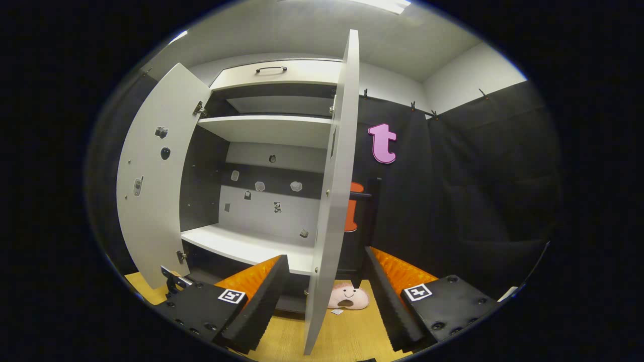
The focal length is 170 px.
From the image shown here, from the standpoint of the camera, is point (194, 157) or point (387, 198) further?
point (387, 198)

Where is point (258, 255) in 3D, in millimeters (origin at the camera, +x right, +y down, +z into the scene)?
(-203, 254, 434)

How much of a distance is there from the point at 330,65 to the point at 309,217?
72.0 centimetres

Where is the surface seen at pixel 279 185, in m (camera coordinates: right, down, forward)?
(-0.195, 0.004, 0.715)

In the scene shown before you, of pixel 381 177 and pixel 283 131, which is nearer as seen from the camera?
pixel 283 131

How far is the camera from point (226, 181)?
0.704 metres

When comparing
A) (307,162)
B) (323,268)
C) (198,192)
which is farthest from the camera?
(307,162)

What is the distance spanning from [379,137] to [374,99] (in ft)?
1.303

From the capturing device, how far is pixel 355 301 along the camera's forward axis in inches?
20.17

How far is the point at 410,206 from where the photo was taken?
93.3cm

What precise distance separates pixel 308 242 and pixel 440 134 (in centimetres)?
124.9

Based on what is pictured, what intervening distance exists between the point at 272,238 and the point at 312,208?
0.236m

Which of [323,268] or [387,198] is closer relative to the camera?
[323,268]

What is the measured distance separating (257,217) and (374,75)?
2352mm

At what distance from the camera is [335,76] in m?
0.424

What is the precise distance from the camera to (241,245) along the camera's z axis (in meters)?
0.484

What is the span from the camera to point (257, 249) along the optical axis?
0.484 metres

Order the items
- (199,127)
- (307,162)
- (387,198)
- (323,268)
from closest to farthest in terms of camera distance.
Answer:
(323,268), (199,127), (307,162), (387,198)

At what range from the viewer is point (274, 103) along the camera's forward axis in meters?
0.607

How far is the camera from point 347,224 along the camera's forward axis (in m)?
0.901

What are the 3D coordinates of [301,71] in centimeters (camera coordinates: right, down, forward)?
(-7.6, -44.9, 42.5)

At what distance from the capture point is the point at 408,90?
165.4 centimetres

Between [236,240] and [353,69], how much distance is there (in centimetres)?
66.3
